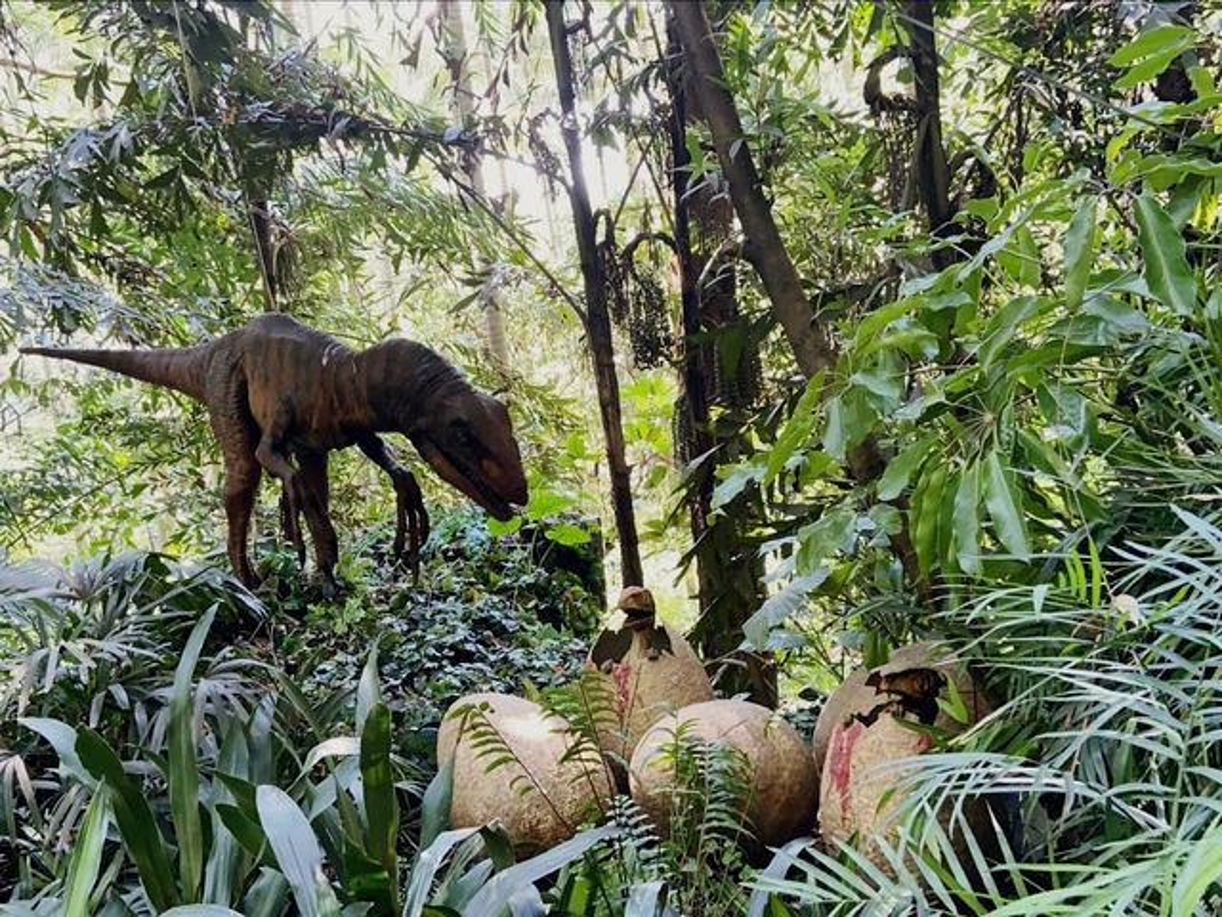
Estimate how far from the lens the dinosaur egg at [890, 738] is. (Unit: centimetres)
The dinosaur egg at [890, 738] is at a depth of 370.3cm.
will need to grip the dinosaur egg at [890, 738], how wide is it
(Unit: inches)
Edge to edge, the dinosaur egg at [890, 738] spans 25.0in.
